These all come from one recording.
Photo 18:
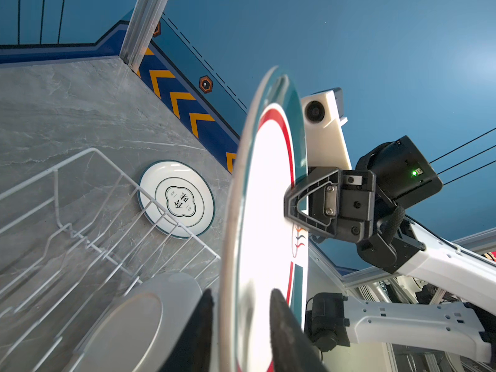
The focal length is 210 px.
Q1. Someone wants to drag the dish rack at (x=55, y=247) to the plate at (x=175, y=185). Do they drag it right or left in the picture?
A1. right

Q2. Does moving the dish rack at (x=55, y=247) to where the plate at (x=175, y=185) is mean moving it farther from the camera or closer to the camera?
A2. farther

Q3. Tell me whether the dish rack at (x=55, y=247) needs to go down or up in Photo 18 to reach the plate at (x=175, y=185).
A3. up

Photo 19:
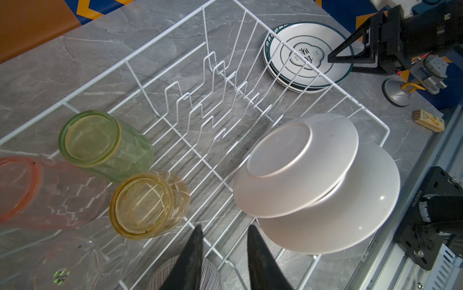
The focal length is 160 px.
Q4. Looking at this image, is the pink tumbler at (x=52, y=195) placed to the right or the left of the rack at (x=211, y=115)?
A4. left

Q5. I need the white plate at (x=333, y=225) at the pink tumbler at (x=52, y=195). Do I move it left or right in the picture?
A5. left

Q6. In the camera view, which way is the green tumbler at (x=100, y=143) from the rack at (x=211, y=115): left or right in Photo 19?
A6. left

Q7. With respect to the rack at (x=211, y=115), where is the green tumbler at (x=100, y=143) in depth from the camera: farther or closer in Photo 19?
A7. closer

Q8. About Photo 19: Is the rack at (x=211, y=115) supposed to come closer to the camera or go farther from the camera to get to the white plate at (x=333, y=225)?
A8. closer

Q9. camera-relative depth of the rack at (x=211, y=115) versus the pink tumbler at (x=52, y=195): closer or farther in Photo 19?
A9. farther

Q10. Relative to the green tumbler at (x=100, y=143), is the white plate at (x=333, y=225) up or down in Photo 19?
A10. down

